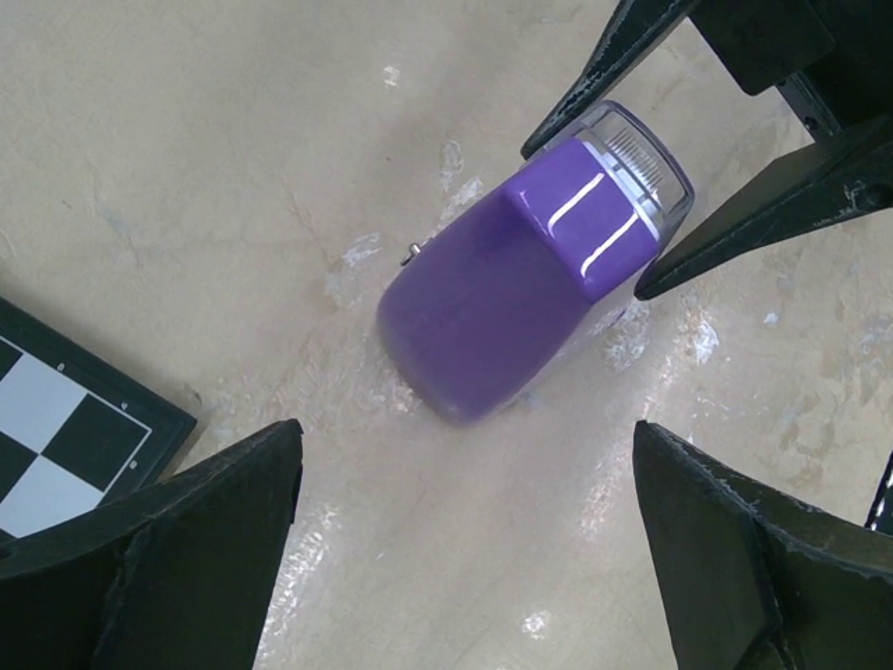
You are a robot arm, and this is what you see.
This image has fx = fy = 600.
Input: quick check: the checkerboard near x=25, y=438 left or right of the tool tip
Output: left
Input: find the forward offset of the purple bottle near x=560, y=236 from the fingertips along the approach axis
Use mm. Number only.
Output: 39
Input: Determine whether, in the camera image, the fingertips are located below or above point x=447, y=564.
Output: above
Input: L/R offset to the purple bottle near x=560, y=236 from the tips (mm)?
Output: 24 to the right
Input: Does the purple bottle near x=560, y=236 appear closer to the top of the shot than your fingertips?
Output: yes
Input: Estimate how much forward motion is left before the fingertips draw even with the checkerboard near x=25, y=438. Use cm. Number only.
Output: 7.4
